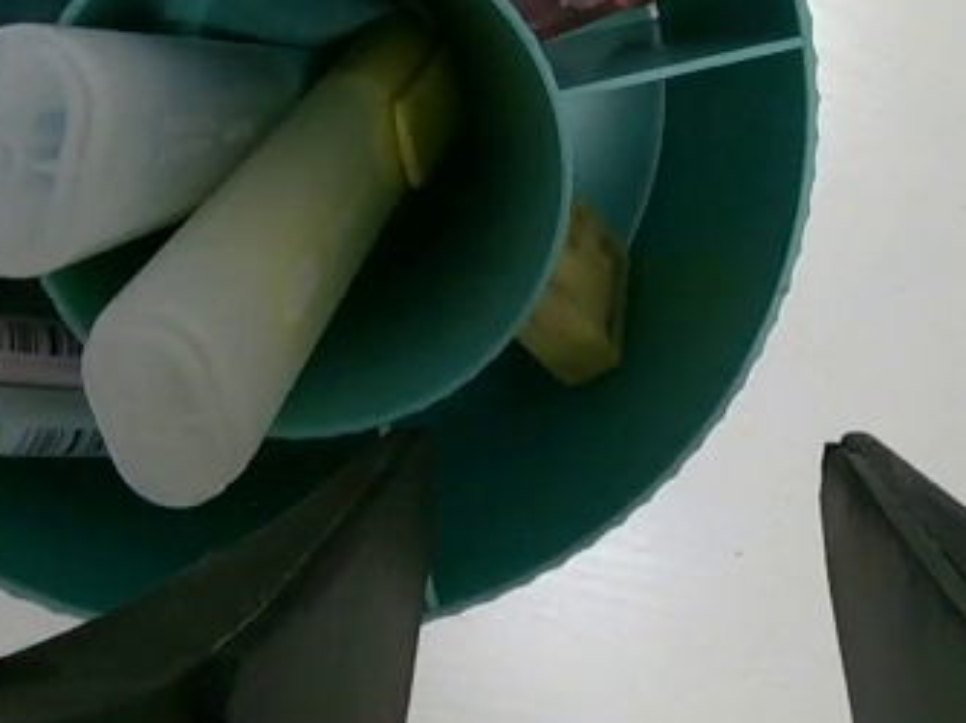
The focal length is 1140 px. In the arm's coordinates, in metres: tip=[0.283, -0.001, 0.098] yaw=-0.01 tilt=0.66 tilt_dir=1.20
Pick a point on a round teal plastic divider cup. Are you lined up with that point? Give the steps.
Round teal plastic divider cup: at (449, 287)
Going straight down, the gripper lands at: (546, 336)
Gap right in the picture ≈ -0.019 m
Gap up in the picture ≈ 0.017 m
Picture right, in the arm's axes = (cos(yaw), sin(yaw)) = (cos(-0.01), sin(-0.01)) = (1.000, -0.010)
Picture up, in the arm's axes = (-sin(yaw), cos(yaw)) = (0.010, 1.000)
Move = gap right × picture right + gap up × picture up = -0.019 × (1.000, -0.010) + 0.017 × (0.010, 1.000) = (-0.019, 0.017) m
New position = tip + move = (0.283, -0.001) + (-0.019, 0.017) = (0.264, 0.016) m
Distance to move = √((-0.019)² + 0.017²) = 0.025 m
Lined up (within 0.02 m)? 0.025 ≥ 0.02, so no
